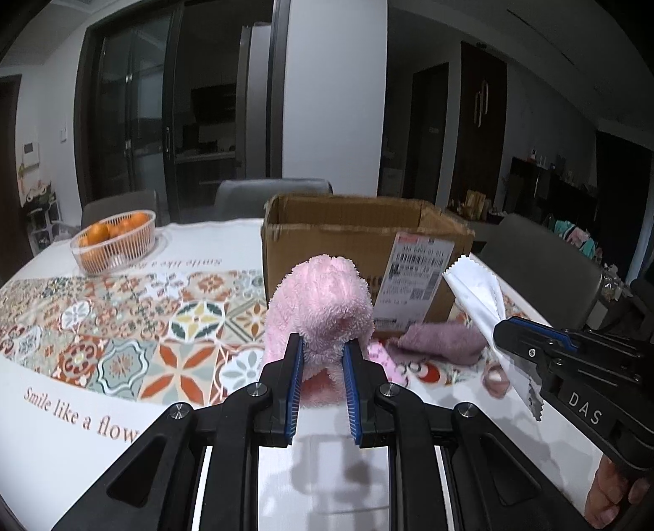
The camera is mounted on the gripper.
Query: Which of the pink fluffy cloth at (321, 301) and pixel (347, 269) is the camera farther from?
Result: Pixel (347, 269).
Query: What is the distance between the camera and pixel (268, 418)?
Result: About 6.5cm.
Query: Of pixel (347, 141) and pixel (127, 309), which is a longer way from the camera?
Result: Pixel (347, 141).
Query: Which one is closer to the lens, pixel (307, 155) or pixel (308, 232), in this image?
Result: Pixel (308, 232).
